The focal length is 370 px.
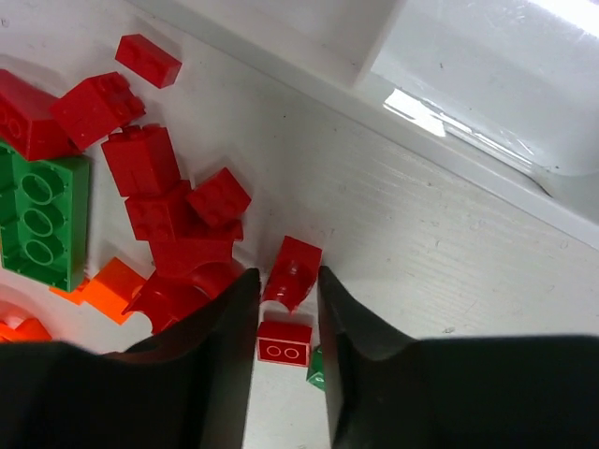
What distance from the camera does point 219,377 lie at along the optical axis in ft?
0.241

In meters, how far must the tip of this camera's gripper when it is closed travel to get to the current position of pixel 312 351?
0.046

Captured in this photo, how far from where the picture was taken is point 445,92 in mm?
106

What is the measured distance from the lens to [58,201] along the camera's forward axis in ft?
0.475

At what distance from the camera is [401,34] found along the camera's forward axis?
10.0cm

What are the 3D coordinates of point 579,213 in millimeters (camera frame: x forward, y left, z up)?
(80, -61, 3)

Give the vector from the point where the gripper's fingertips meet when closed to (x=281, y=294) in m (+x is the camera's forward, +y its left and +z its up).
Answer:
(-0.013, 0.002, -0.005)

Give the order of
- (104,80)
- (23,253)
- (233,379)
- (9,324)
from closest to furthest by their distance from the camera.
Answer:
(233,379) < (104,80) < (23,253) < (9,324)

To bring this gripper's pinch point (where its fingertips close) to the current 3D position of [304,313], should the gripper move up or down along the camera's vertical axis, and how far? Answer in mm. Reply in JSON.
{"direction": "down", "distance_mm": 19}

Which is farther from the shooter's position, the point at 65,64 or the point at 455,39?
the point at 65,64

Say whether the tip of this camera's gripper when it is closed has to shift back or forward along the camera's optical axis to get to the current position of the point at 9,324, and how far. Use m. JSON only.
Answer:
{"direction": "forward", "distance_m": 0.044}

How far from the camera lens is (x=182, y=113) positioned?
0.126 metres

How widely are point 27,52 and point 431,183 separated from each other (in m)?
0.143

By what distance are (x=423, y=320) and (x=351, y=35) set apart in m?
0.113

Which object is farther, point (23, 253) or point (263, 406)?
point (263, 406)

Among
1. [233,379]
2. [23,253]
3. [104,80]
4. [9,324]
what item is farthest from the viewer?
[9,324]

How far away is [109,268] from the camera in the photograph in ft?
0.523

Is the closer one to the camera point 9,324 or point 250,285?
point 250,285

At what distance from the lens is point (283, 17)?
103 mm

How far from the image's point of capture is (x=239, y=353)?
0.312ft

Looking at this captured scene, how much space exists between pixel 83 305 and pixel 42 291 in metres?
0.022

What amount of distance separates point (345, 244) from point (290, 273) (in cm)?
2.4

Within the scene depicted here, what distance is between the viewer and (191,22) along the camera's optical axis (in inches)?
2.81

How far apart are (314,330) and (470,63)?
0.396ft

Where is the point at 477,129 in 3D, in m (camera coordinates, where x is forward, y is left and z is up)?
(0.110, -0.053, 0.029)

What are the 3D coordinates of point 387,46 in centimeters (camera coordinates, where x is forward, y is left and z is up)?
(10.3, -2.4, 5.1)

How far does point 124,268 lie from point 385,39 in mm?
138
